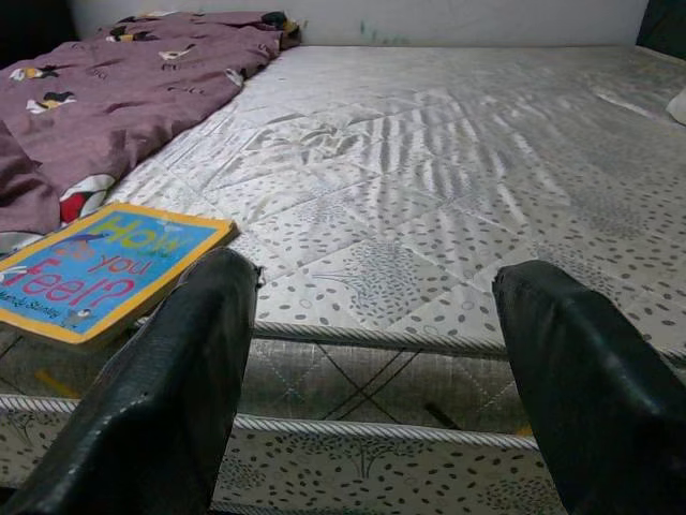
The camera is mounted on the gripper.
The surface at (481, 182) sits 52.5 cm from the camera.
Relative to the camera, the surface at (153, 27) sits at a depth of 131.6 cm.
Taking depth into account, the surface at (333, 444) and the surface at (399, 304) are 11.7 cm apart.
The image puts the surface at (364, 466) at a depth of 33.9 cm.
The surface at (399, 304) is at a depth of 33.9 cm.
